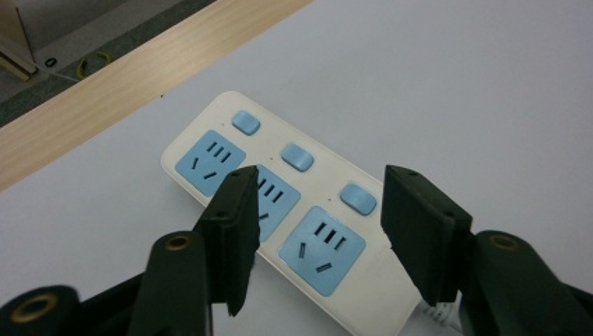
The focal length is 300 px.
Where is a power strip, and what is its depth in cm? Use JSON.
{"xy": [326, 247], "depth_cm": 15.3}
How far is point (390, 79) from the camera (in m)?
0.224
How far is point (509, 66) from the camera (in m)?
0.215
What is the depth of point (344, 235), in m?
0.154
